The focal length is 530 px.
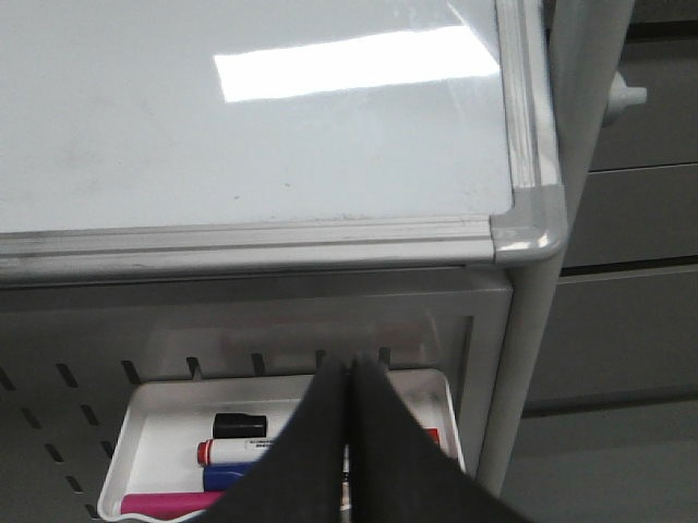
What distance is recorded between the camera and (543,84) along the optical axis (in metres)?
0.232

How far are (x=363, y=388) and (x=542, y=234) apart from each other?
0.152m

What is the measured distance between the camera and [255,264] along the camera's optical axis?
0.731ft

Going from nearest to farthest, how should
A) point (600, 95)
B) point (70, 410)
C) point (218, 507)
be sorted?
point (218, 507)
point (600, 95)
point (70, 410)

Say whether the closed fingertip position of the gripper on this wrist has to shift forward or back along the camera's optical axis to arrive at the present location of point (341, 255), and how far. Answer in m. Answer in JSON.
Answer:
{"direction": "forward", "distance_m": 0.105}

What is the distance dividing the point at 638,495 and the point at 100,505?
1154 millimetres

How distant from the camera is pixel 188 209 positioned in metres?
0.227

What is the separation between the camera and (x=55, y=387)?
34.2 cm

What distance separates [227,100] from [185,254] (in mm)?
70

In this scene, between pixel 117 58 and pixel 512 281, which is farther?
pixel 512 281

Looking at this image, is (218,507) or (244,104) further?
(244,104)

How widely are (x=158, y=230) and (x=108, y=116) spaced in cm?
5.6

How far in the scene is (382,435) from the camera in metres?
0.081

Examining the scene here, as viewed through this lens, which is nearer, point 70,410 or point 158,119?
point 158,119

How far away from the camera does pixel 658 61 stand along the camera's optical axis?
660 millimetres

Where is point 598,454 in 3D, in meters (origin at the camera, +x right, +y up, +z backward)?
(0.522, -0.437, -1.151)

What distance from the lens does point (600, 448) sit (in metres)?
1.156

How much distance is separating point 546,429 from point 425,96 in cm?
111.6

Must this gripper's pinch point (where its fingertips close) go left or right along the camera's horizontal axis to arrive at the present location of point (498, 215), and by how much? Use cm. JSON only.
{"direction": "right", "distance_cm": 6.1}

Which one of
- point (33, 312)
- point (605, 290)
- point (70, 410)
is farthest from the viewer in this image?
point (605, 290)

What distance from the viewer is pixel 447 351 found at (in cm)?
33.7

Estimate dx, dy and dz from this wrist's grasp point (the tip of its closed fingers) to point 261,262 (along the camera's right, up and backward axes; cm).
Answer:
(-3.9, 2.7, -10.5)

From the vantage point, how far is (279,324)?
318 mm

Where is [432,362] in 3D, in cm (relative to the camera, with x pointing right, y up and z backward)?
(5.1, -7.2, -34.5)

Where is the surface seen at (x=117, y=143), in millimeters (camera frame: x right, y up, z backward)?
(-102, 46, -232)

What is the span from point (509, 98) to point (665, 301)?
2.817ft

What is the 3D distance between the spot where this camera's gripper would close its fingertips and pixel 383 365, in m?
0.235
